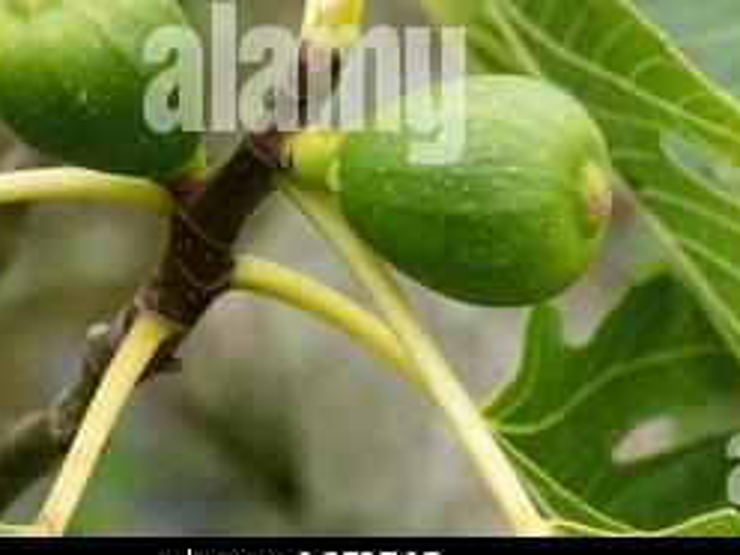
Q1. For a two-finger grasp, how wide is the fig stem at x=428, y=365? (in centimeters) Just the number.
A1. 0.4

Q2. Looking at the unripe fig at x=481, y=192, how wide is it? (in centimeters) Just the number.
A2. 3.4

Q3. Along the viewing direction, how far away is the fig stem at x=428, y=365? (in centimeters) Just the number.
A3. 51.8

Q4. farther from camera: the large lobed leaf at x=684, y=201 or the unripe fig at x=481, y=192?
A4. large lobed leaf

